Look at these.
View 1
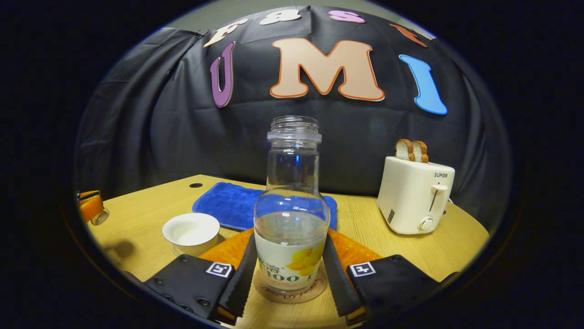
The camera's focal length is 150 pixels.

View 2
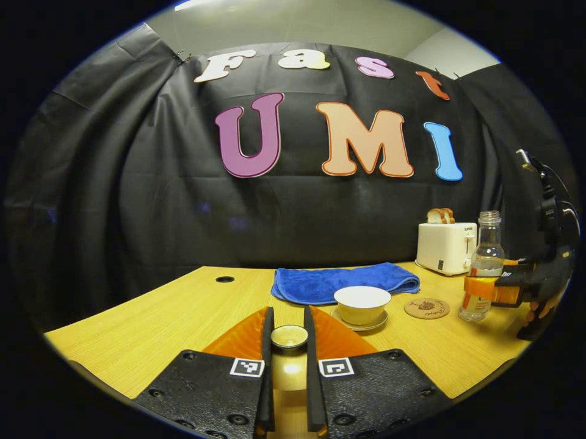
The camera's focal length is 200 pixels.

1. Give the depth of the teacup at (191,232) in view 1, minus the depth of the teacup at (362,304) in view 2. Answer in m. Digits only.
-0.085
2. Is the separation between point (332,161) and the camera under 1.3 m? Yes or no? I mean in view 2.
Yes.
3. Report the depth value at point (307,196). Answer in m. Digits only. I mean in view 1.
0.091
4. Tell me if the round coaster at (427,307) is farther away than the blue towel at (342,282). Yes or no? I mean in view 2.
No.
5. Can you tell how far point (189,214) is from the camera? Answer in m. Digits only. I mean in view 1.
0.180
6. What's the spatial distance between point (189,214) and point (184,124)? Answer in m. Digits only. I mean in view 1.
0.541
